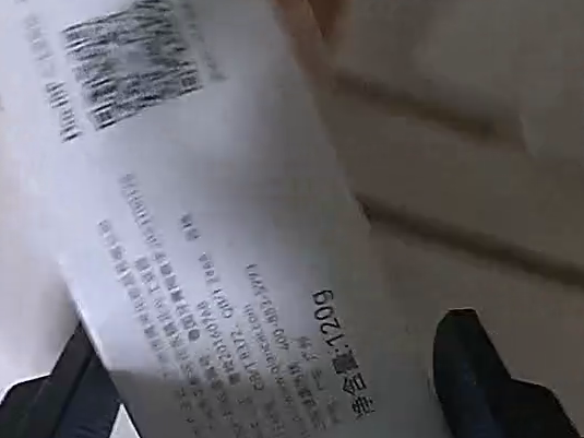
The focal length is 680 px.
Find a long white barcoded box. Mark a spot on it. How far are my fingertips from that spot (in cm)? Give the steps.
Where the fingertips would meet: at (291, 334), depth ≈ 12.9 cm
Long white barcoded box: at (176, 119), depth ≈ 9.8 cm
Forward = object depth - fingertip depth = 9.8 - 12.9 = -3.1 cm
Right of the fingertips ≈ -1.7 cm
Down from the fingertips ≈ -4.1 cm
Straight-line distance = √(forward² + right² + down²) = √((-3.1)² + (-1.7)² + (-4.1)²) = 5.4 cm
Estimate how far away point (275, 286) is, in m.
0.098
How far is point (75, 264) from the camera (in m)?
0.093
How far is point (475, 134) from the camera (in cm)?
13.6
